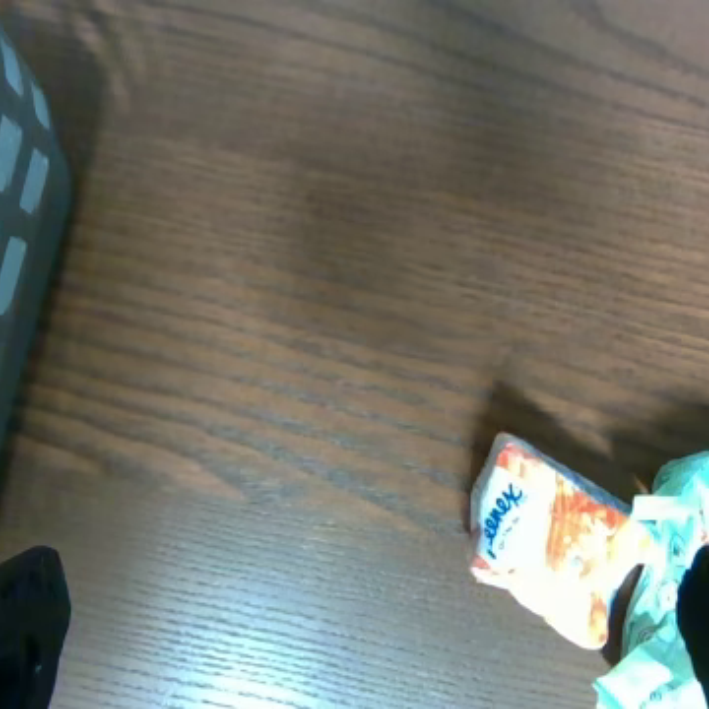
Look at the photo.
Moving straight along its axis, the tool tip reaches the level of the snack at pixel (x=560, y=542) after 10 cm.
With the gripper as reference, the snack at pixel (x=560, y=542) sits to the right.
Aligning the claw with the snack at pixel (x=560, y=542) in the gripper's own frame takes 6 cm right and 8 cm down.
